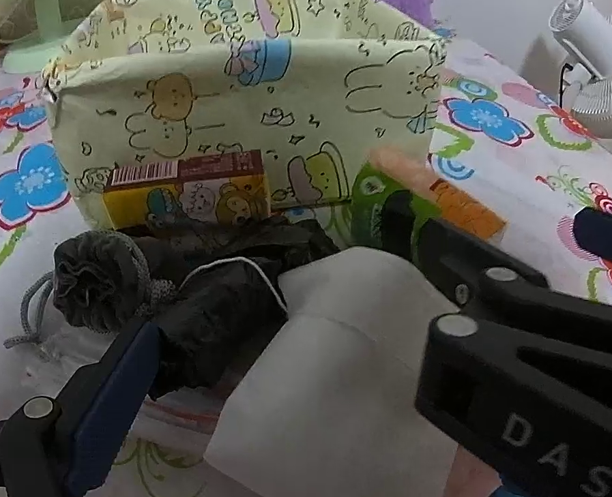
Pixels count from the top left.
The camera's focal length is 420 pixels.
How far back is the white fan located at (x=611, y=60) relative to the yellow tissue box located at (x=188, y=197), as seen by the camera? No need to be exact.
38 cm
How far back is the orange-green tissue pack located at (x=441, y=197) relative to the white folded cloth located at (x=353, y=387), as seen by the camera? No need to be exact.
4 cm
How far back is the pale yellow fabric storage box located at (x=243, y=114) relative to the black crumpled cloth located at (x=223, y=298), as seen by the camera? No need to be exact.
5 cm
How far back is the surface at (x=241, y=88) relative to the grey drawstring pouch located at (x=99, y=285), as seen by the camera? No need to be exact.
4 cm
